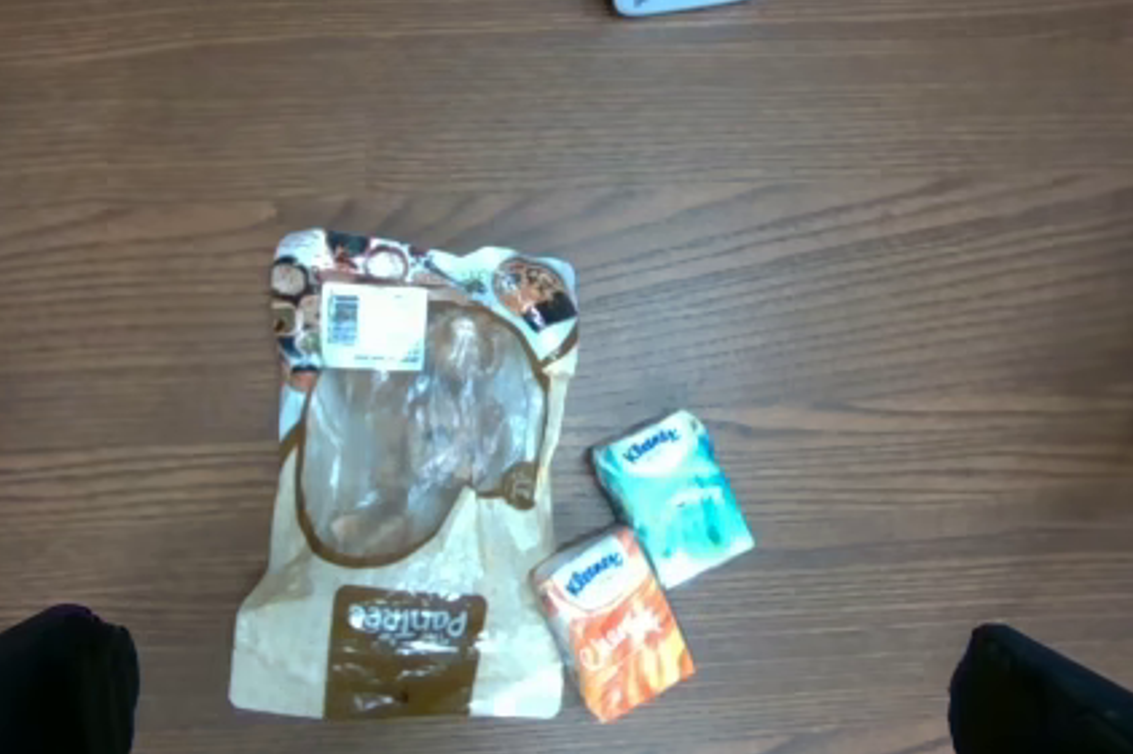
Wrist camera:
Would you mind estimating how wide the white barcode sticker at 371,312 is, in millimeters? 47
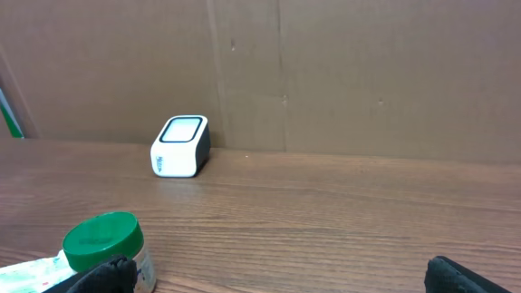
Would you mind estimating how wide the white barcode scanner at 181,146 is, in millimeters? 109
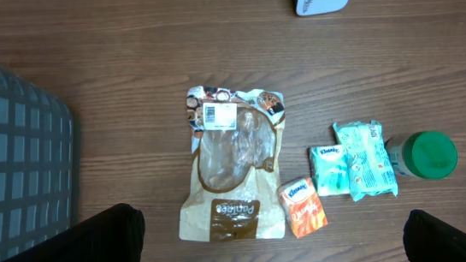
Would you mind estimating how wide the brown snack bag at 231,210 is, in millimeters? 129
